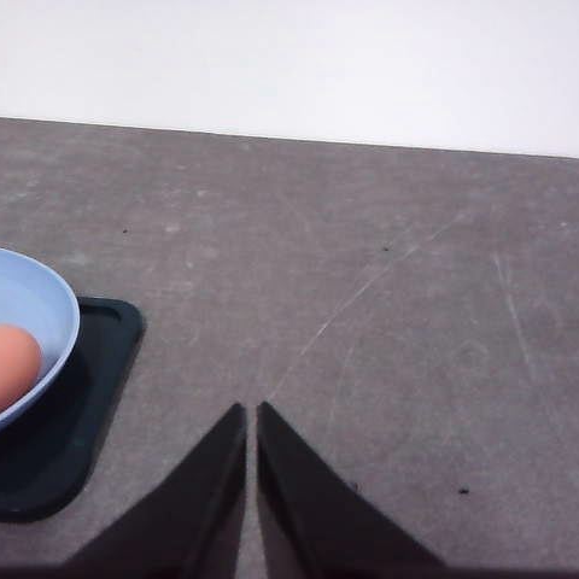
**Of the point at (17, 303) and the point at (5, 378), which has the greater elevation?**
the point at (5, 378)

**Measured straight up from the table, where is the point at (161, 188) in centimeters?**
0.0 cm

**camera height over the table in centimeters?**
22.2 cm

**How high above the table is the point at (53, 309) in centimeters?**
2.1 cm

